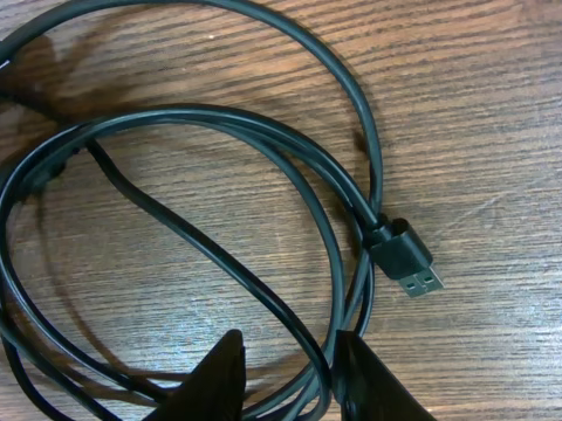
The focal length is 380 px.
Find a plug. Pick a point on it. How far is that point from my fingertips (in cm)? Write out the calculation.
Where the fingertips would meet: at (292, 349), depth ≈ 9.5 cm
Plug: at (399, 253), depth ≈ 11.4 cm
Forward = object depth - fingertip depth = 11.4 - 9.5 = 1.9 cm
Right of the fingertips ≈ 3.2 cm
Down from the fingertips ≈ -2.2 cm
Total distance = sqrt(forward^2 + right^2 + down^2) = sqrt(1.9^2 + 3.2^2 + (-2.2)^2) = 4.3 cm
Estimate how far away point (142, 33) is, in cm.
11.5
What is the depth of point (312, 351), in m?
0.126
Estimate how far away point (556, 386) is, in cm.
13.1
